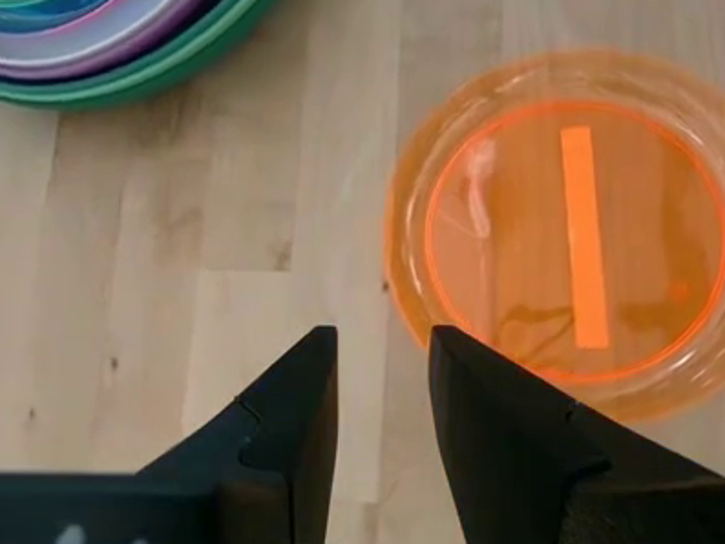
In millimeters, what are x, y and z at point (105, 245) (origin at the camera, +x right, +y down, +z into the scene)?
(-132, -14, 296)

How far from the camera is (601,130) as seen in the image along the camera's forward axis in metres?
0.26

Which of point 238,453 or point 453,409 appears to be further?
point 453,409

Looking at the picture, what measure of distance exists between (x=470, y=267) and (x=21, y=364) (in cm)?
22.9

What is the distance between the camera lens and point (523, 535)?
7.0 cm

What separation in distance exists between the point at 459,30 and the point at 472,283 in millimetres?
122

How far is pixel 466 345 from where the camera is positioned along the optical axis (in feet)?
0.32

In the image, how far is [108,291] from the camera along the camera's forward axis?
29.1 cm

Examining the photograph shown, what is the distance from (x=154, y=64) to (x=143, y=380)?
0.482 feet

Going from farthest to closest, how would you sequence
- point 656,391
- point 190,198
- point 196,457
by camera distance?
1. point 190,198
2. point 656,391
3. point 196,457

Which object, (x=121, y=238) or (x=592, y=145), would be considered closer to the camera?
(x=592, y=145)

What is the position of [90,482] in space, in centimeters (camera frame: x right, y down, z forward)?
(-1.6, 1.2, 3.4)

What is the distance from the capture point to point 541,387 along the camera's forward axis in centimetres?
8.2

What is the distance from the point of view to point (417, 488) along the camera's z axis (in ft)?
0.81

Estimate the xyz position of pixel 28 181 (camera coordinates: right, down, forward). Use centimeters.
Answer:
(-18.3, -4.9, 31.2)

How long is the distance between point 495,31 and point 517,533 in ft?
0.83

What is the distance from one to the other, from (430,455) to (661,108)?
17.6cm

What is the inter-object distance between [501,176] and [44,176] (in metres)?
0.24

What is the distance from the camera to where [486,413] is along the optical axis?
0.08 m

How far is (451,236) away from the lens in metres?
0.26

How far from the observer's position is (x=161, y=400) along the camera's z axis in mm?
276

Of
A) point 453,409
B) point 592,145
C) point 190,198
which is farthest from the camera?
point 190,198

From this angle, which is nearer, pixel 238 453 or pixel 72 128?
pixel 238 453
